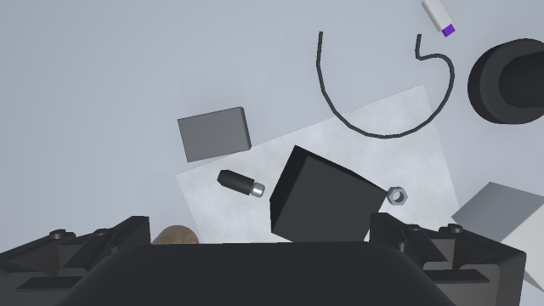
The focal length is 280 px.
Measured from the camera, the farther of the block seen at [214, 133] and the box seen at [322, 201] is the block.
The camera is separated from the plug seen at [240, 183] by 0.299 meters.
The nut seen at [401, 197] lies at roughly 0.319 meters from the camera.
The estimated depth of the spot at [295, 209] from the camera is 0.223 meters.
